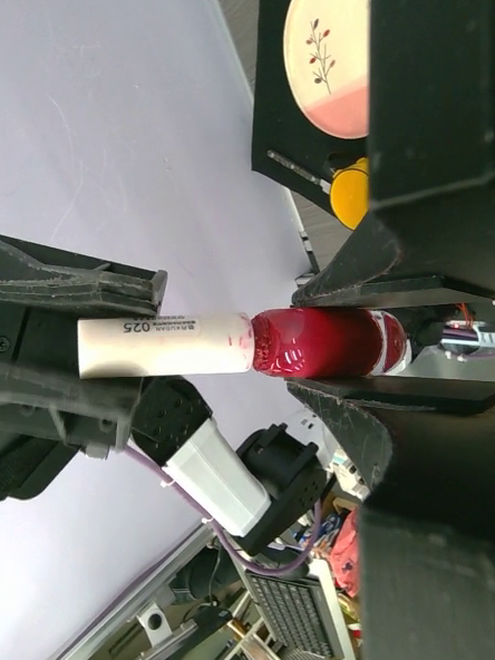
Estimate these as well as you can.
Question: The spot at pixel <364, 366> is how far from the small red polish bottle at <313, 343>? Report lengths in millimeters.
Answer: 19

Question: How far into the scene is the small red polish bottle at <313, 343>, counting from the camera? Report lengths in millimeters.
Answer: 117

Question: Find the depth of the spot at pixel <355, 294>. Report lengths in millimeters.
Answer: 96

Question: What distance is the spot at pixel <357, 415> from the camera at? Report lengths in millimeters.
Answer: 85

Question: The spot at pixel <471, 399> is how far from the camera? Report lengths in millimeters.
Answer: 83

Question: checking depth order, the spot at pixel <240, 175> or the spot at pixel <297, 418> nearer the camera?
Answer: spot at pixel <297, 418>

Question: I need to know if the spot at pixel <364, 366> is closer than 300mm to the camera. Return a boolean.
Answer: True

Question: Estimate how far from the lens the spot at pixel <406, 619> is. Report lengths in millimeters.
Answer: 32

